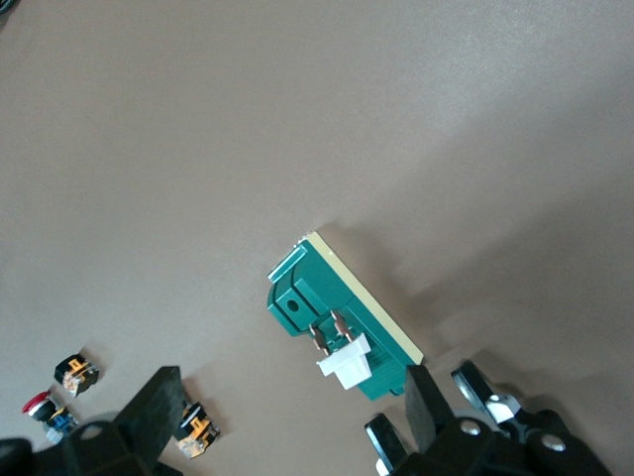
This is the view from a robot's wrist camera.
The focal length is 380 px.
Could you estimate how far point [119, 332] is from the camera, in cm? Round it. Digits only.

44

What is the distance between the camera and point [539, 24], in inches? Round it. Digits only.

7

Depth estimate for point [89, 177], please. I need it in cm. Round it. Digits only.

38

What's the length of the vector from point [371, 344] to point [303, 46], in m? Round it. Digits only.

0.20

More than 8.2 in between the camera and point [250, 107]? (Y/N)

Y

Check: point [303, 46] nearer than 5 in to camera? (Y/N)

N

